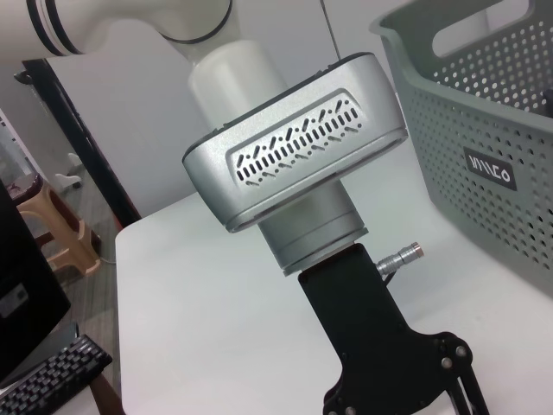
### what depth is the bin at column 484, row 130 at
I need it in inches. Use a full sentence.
The depth of the bin at column 484, row 130 is 14.0 inches.

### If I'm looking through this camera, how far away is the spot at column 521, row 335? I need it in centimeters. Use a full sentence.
The z-distance from the camera to the spot at column 521, row 335 is 37.2 centimeters.

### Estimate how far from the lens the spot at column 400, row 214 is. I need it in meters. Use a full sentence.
The distance between the lens and the spot at column 400, row 214 is 0.551 meters.

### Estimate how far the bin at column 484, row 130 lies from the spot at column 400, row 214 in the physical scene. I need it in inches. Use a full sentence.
The spot at column 400, row 214 and the bin at column 484, row 130 are 8.0 inches apart.

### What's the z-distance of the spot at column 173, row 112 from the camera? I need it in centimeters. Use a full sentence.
The spot at column 173, row 112 is at a depth of 79.5 centimeters.

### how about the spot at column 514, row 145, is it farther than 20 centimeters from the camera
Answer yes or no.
Yes.

